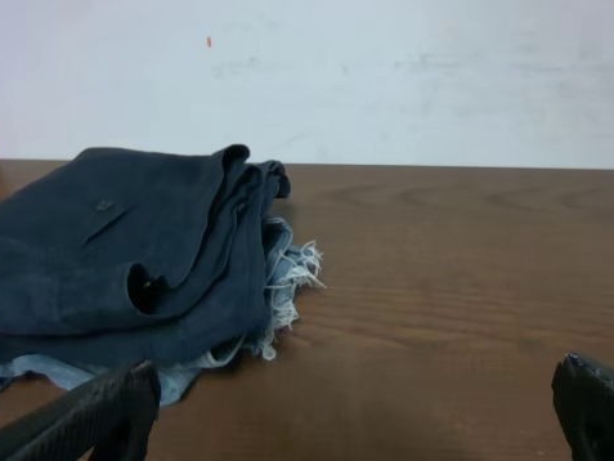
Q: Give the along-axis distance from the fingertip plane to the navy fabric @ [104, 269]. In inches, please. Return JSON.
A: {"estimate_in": 4.9}
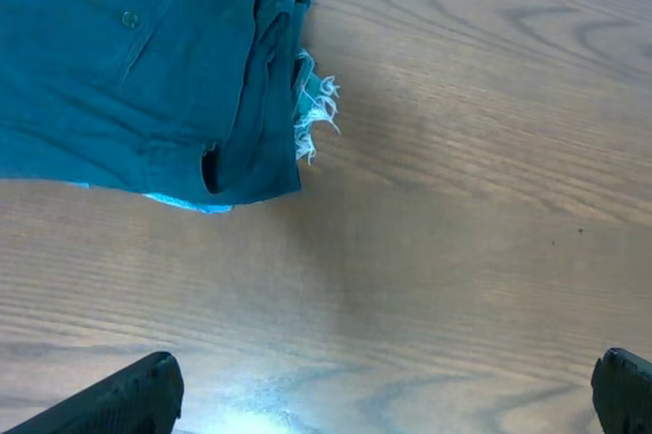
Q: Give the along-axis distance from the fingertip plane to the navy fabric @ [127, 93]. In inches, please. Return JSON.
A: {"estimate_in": 11.5}
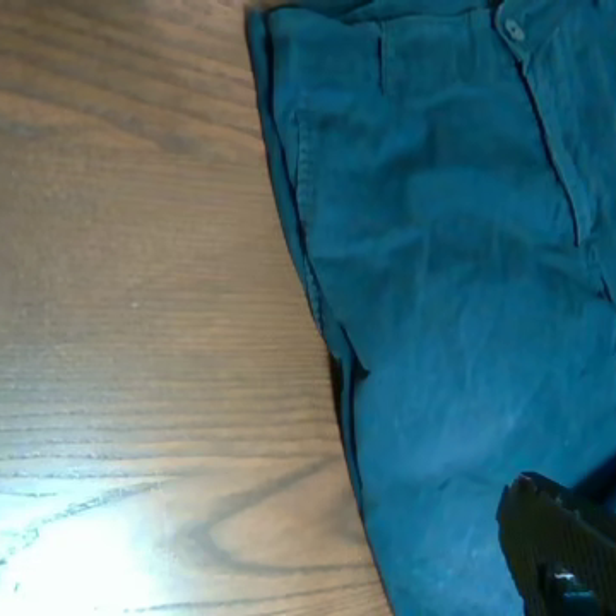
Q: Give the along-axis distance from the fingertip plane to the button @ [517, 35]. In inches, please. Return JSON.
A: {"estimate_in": 13.8}
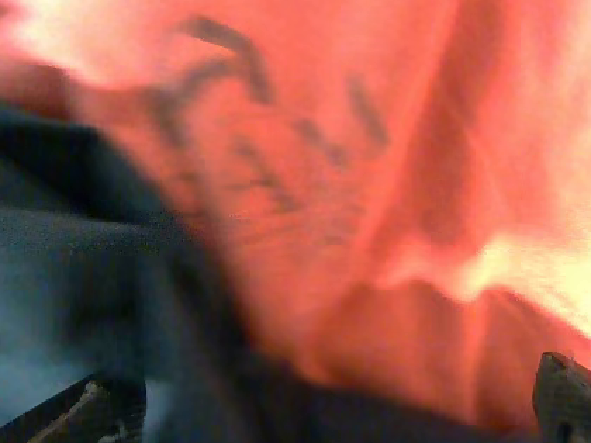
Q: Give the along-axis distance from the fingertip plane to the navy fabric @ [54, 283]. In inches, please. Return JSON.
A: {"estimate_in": 1.3}
